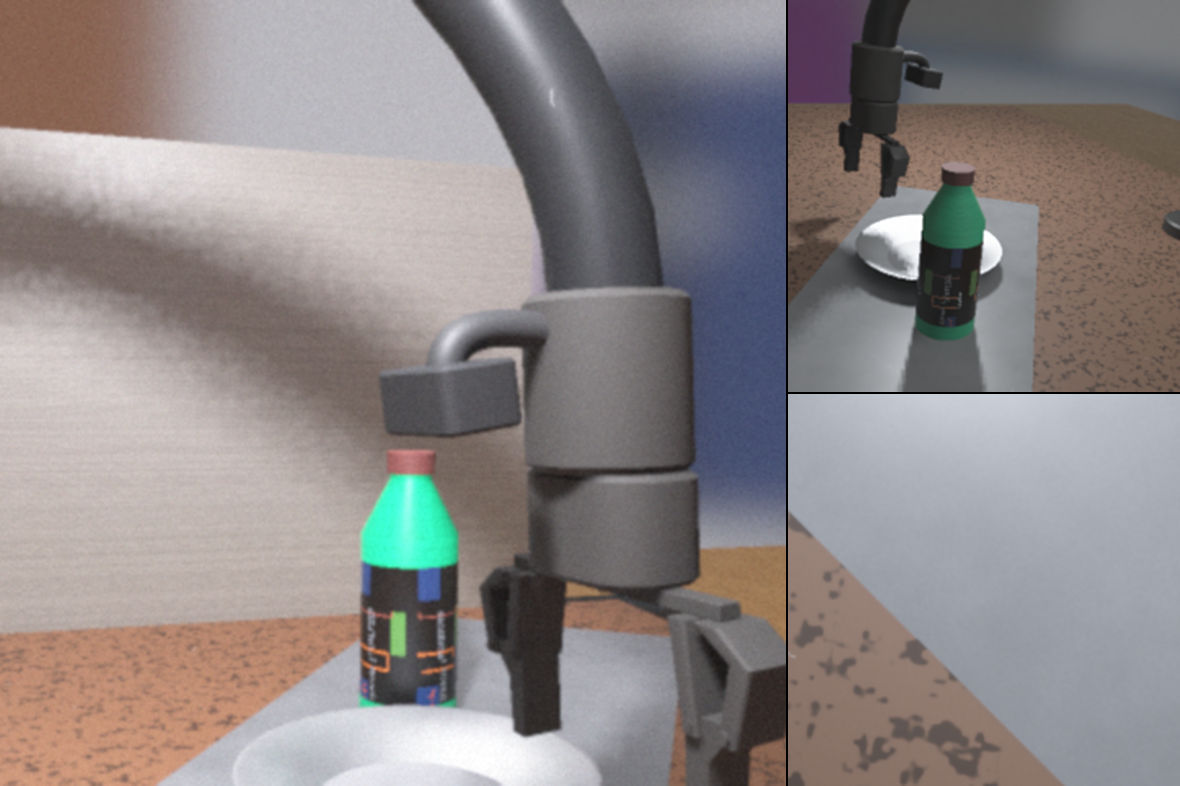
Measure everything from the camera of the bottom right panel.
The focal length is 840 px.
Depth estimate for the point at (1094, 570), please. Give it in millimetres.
187 mm

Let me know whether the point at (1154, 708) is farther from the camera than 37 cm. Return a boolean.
False

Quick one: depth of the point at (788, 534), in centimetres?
20.1 cm

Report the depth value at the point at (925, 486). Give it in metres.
0.192 m

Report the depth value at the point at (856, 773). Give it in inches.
8.1 in

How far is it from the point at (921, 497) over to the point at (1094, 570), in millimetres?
42 mm

